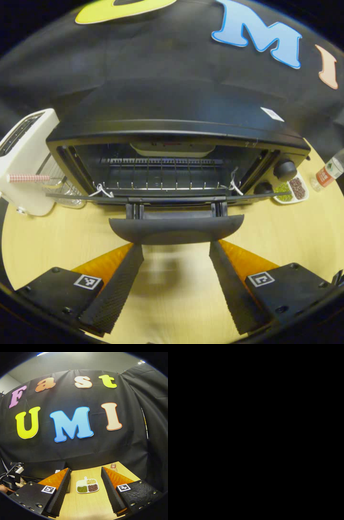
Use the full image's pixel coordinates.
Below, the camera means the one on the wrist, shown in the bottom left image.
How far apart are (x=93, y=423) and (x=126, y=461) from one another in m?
0.58

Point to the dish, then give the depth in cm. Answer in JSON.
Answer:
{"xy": [88, 485], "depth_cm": 41.9}

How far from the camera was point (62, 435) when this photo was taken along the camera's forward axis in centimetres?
59.6

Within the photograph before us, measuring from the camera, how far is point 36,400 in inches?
20.00

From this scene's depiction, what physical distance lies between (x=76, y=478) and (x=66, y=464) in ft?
0.59

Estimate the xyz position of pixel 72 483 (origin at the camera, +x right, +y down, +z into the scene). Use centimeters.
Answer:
(-9.0, 42.3, 46.7)

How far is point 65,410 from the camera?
0.56 meters

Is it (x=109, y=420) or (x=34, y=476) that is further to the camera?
(x=109, y=420)

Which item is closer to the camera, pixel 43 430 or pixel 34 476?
pixel 34 476

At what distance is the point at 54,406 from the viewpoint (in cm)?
54.2

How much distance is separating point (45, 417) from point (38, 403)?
18.5 cm

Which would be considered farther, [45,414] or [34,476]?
[45,414]

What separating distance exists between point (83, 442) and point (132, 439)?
1.576 ft

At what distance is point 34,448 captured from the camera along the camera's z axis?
581mm

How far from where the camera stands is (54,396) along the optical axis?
525 millimetres

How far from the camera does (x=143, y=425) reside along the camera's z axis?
564mm

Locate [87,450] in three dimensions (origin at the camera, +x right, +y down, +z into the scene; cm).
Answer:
(3.2, 14.2, 64.1)

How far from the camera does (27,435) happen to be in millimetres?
549
